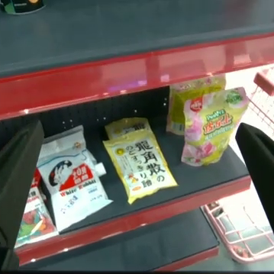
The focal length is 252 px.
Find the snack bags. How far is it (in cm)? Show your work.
Pixel: (142, 168)
Endpoints: (117, 173), (161, 154)
Span in pixels = √((161 − 117)² + (173 − 154)²) = 48 px
True span ≈ 12.6 cm
Distance = focal length × true span / span in pixels = 252 × 12.6 / 48 = 66.1 cm
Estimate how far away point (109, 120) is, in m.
0.737
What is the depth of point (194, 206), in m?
0.626
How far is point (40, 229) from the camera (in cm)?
53.4
